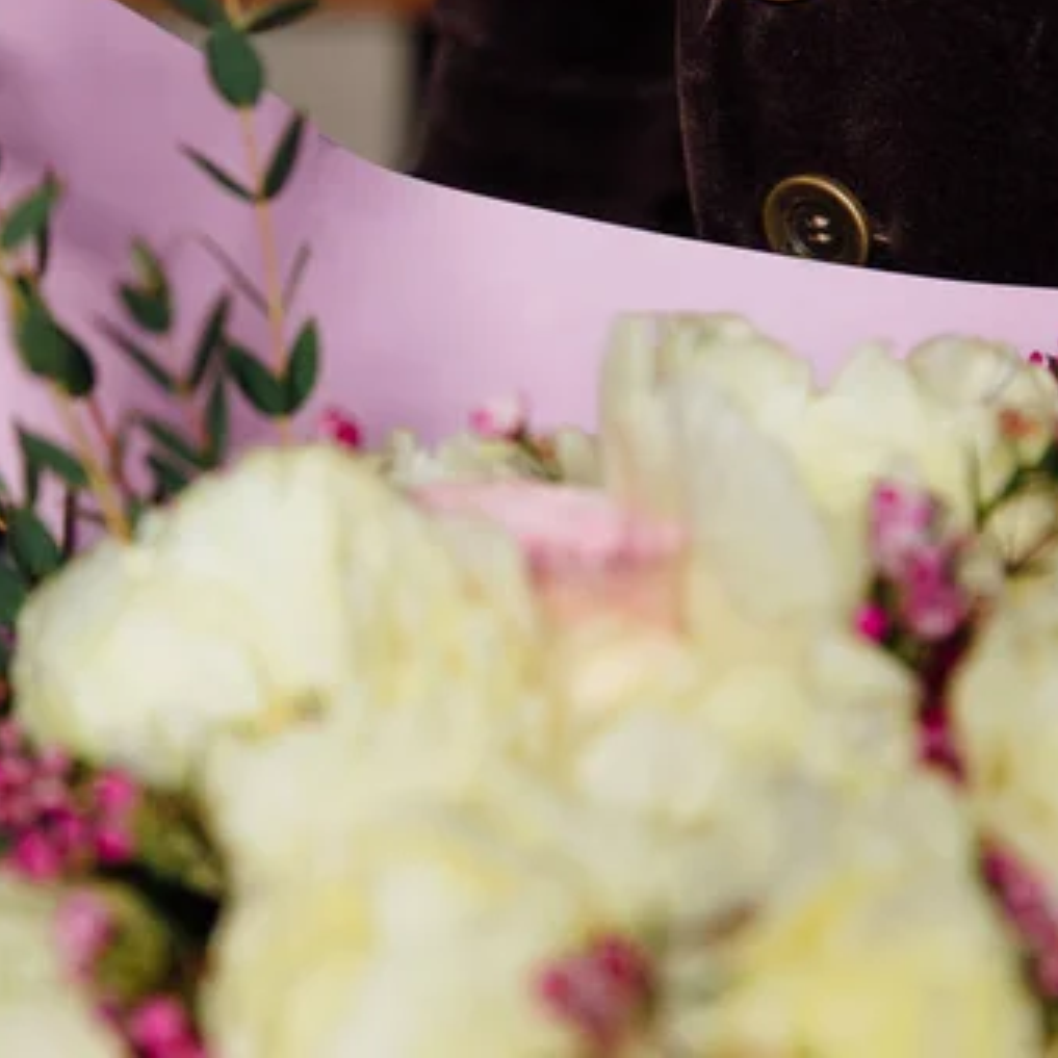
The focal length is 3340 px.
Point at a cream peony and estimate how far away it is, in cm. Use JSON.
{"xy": [266, 616], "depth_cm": 61.2}
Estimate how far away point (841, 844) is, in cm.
57.5
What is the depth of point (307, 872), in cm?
57.6
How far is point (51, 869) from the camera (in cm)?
60.3
